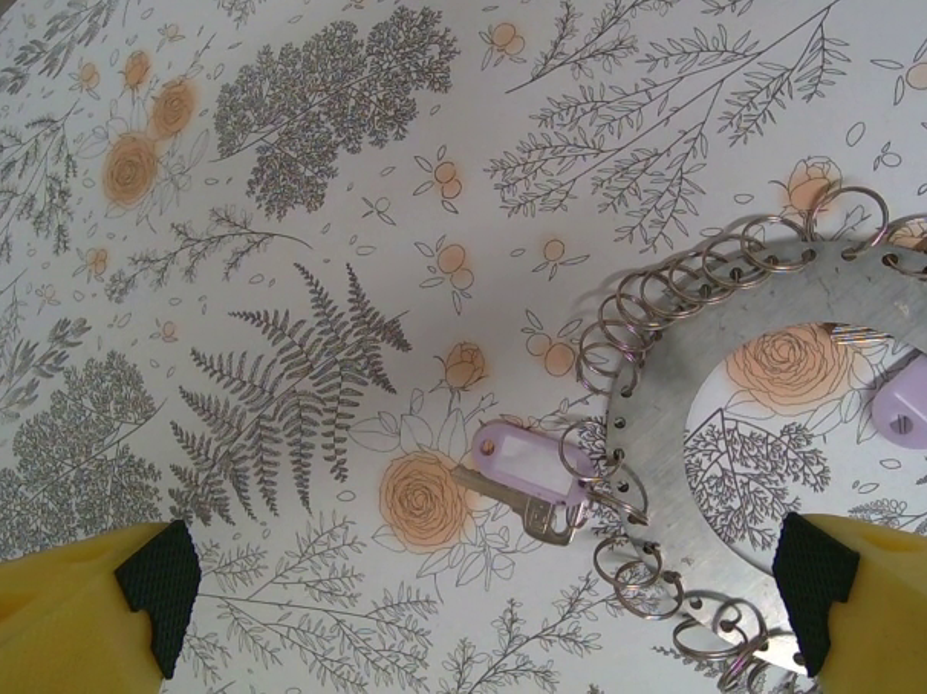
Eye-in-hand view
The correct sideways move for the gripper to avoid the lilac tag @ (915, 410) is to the left.
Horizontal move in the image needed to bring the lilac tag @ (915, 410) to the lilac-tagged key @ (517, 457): left.
